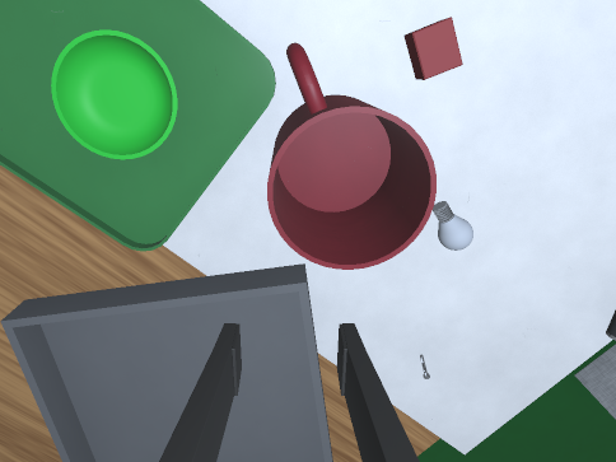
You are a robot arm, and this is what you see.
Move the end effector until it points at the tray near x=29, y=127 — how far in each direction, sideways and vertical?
I'd say 18.5 cm to the left and 7.0 cm up.
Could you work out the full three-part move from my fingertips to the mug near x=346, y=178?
4.3 cm to the right, 3.3 cm up and 14.8 cm forward to get there.
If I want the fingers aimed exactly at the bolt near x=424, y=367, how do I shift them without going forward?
11.9 cm to the right and 13.7 cm down to line up with the bolt near x=424, y=367.
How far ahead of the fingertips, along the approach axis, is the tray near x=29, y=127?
Approx. 15.0 cm.
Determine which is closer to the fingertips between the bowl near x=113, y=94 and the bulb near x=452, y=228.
The bulb is the closer one.
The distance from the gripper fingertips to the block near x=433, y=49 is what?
Roughly 20.3 cm.
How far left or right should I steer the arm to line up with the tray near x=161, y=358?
11.2 cm to the left, more or less.
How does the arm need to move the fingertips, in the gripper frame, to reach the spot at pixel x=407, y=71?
It's 8.2 cm to the right, 10.8 cm up and 15.4 cm forward.
